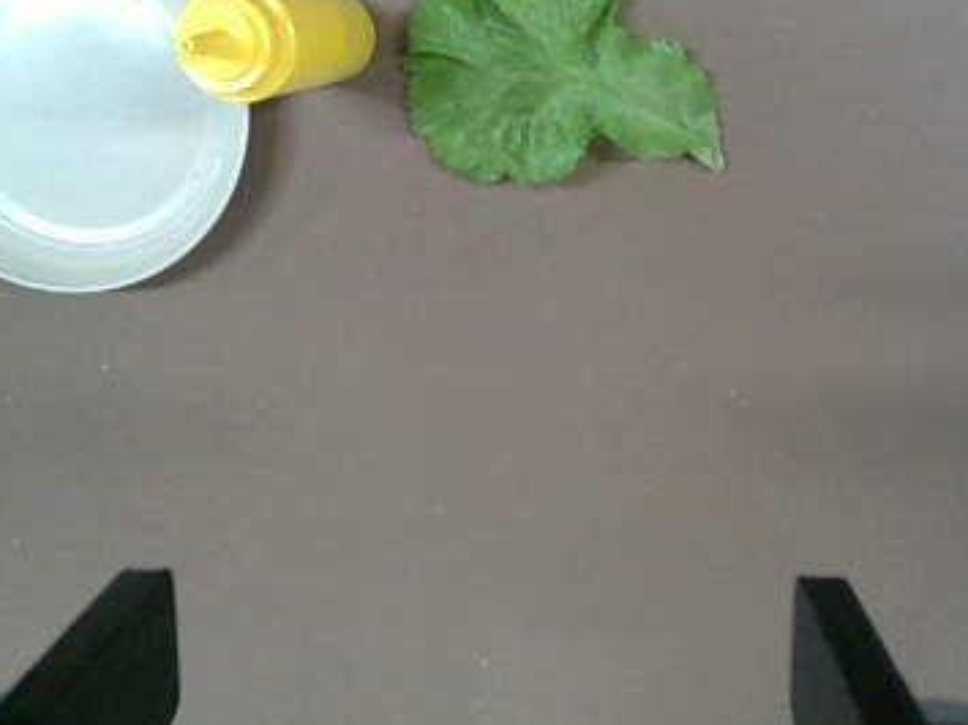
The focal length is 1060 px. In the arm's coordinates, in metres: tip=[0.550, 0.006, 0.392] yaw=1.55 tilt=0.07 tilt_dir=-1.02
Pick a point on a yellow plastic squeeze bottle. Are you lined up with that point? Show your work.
Yellow plastic squeeze bottle: pixel (257, 42)
Where the gripper would land: (577, 218)
Error right in the picture ≈ -0.112 m
Error up in the picture ≈ 0.090 m
Picture right, in the arm's axes = (cos(yaw), sin(yaw)) = (cos(1.55), sin(1.55)) = (0.021, 1.000)
Picture up, in the arm's axes = (-sin(yaw), cos(yaw)) = (-1.000, 0.021)
Move = error right × picture right + error up × picture up = -0.112 × (0.021, 1.000) + 0.090 × (-1.000, 0.021) = (-0.092, -0.110) m
Goal = tip + move = (0.550, 0.006) + (-0.092, -0.110) = (0.458, -0.104) m
Length of the move = √((-0.092)² + (-0.110)²) = 0.143 m
Lined up (within 0.02 m)? 0.143 ≥ 0.02, so no
